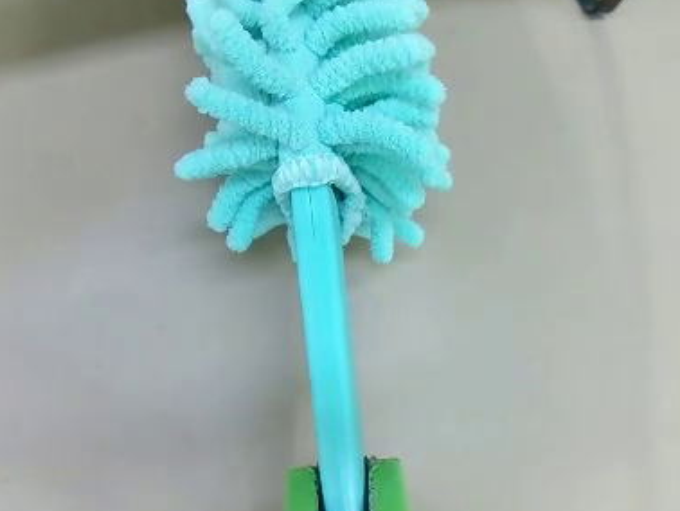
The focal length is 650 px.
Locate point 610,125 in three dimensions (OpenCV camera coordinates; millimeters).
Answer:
(110, -54, 248)

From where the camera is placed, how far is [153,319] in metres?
0.21

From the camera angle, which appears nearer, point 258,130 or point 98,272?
point 258,130

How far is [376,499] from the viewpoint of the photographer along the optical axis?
12.2 cm

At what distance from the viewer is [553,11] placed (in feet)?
0.84

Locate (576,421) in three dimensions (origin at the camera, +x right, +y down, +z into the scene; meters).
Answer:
(0.085, 0.058, 0.218)

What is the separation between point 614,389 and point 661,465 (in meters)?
0.04

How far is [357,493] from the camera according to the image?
12.7 centimetres

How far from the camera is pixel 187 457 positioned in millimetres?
198

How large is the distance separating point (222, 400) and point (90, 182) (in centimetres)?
8.8

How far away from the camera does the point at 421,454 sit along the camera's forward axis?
0.21 metres

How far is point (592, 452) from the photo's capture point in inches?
8.53

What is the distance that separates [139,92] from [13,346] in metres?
0.10

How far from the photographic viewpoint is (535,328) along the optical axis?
224 millimetres

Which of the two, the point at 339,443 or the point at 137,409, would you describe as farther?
the point at 137,409

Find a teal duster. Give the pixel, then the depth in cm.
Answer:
[310, 94], 14.3 cm

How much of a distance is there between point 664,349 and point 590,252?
4.8 cm
